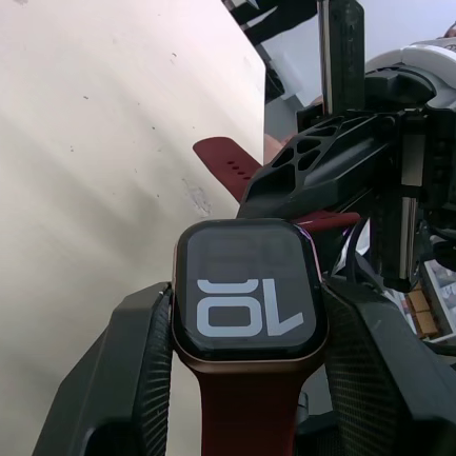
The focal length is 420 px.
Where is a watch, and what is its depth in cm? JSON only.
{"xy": [250, 325], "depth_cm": 8.7}
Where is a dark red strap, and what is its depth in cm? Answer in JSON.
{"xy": [248, 410], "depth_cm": 8.8}
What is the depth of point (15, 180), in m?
0.148
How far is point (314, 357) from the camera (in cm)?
8.4
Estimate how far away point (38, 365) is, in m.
0.126
